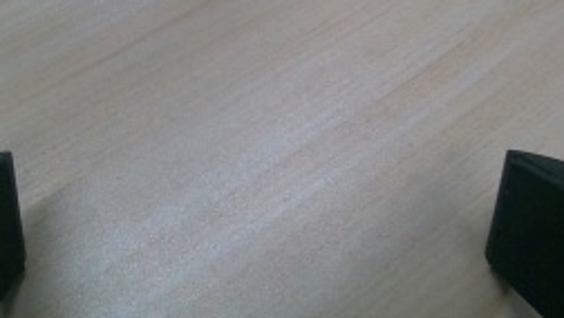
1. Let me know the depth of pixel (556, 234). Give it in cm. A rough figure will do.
Pixel (556, 234) sits about 9 cm away.
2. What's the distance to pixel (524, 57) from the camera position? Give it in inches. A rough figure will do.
6 in.
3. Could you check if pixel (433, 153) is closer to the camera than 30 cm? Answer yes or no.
Yes.
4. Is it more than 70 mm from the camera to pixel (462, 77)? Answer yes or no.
Yes.
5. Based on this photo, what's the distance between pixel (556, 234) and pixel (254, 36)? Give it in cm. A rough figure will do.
Close to 9 cm.
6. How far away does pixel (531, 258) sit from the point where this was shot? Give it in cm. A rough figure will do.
9 cm or so.
